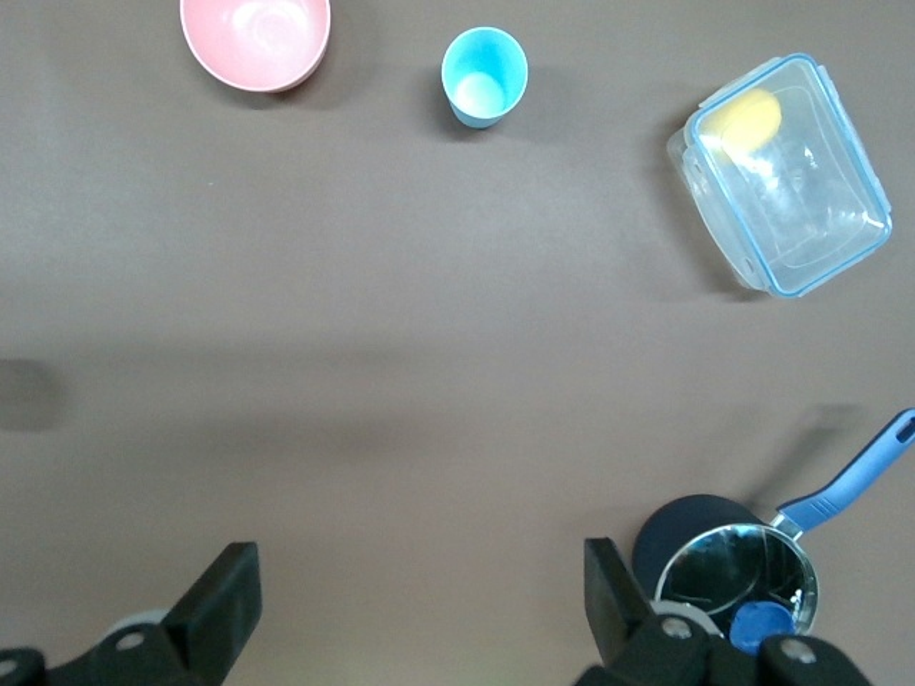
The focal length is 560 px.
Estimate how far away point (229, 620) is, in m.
0.13
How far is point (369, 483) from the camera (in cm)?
62.2
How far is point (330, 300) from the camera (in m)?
0.59
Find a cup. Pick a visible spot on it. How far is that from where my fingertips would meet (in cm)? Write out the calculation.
Where the fingertips would meet: at (424, 546), depth ~ 16.4 cm
Cup: at (483, 65), depth ~ 54.6 cm
Ahead = object depth - fingertip depth = 54.6 - 16.4 = 38.2 cm
Right of the fingertips ~ 3.3 cm
Down from the fingertips ~ -33.8 cm
Distance = sqrt(ahead**2 + right**2 + down**2) = sqrt(38.2**2 + 3.3**2 + (-33.8)**2) = 51.1 cm
